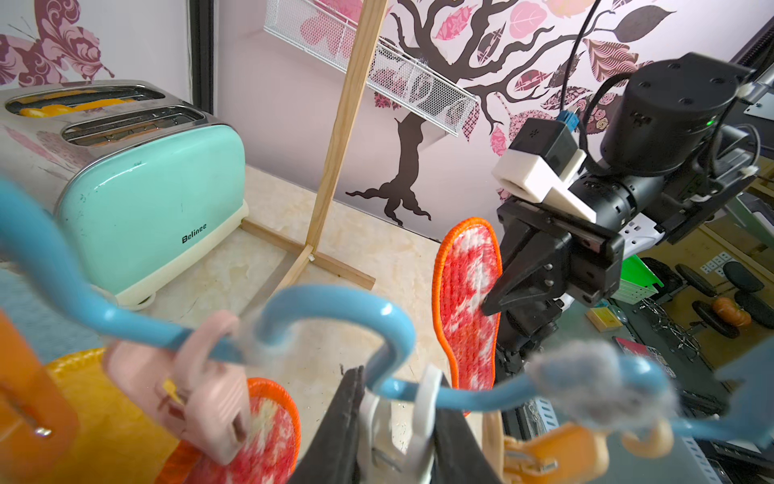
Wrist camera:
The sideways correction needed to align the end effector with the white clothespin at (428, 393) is 0.011 m to the right.
